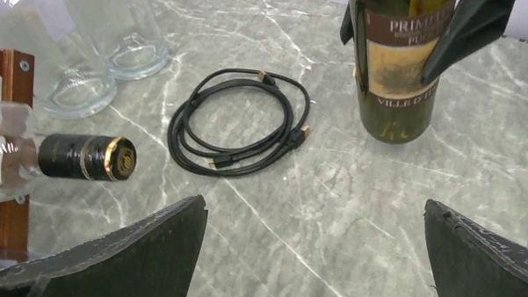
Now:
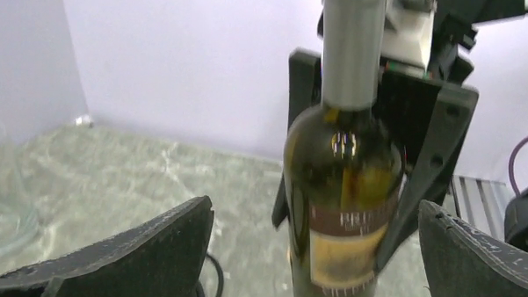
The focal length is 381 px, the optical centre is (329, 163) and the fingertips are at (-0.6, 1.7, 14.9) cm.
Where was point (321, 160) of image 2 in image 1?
out of view
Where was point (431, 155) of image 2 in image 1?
out of view
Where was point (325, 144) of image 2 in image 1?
out of view
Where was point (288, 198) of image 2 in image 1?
[352, 14]
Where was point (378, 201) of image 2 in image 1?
[428, 12]
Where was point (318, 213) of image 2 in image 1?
[372, 19]
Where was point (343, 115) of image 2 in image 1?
out of view
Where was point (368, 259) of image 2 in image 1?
[418, 71]
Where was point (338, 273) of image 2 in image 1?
[392, 84]
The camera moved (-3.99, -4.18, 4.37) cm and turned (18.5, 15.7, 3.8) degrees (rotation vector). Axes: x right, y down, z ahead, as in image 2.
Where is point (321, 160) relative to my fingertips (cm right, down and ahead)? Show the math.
Same point in image 1: out of view, so can't triangulate
Depth ≈ 20.6 cm
Right of the camera = (x − centre x) × depth ÷ focal length = (321 − 329) × 20.6 ÷ 381 = -0.4 cm
Down from the camera = (y − centre y) × depth ÷ focal length = (160 − 163) × 20.6 ÷ 381 = -0.2 cm
From the fingertips = (right, down, depth) − fingertips = (-0.4, -0.2, 20.6) − (-0.6, 1.7, 14.9) = (0.2, -1.9, 5.7) cm
If I closed now, would that point be between the fingertips? no
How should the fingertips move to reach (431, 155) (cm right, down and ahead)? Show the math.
Same point in image 1: out of view, so can't triangulate
Depth ≈ 23.5 cm
Right of the camera = (x − centre x) × depth ÷ focal length = (431 − 329) × 23.5 ÷ 381 = 6.3 cm
Down from the camera = (y − centre y) × depth ÷ focal length = (155 − 163) × 23.5 ÷ 381 = -0.5 cm
From the fingertips = (right, down, depth) − fingertips = (6.3, -0.5, 23.5) − (-0.6, 1.7, 14.9) = (6.9, -2.2, 8.6) cm
If I closed now, would that point be between the fingertips? no
